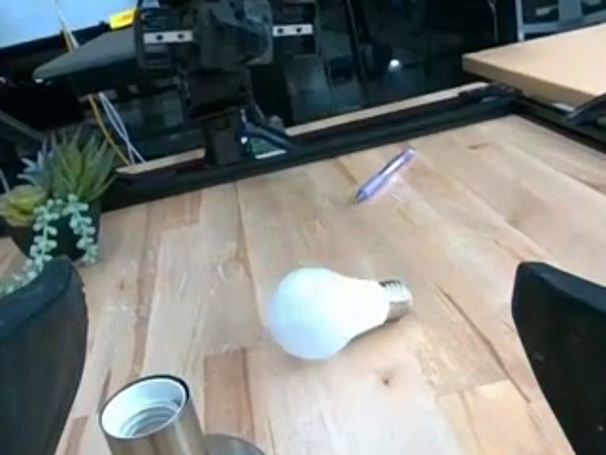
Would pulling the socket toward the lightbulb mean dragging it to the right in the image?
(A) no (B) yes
B
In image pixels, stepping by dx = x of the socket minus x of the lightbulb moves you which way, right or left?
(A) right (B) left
B
